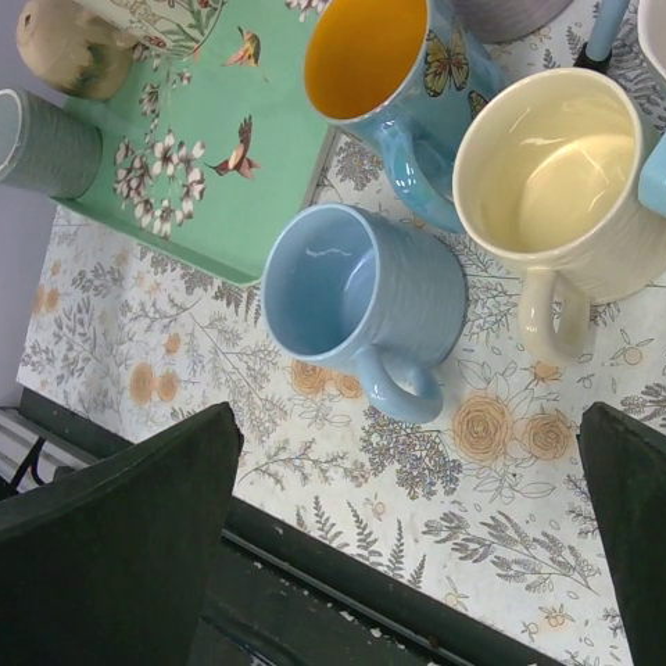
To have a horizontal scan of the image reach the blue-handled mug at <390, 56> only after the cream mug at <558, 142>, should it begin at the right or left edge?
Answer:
right
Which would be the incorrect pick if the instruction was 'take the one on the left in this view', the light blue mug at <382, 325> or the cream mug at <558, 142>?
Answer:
the cream mug
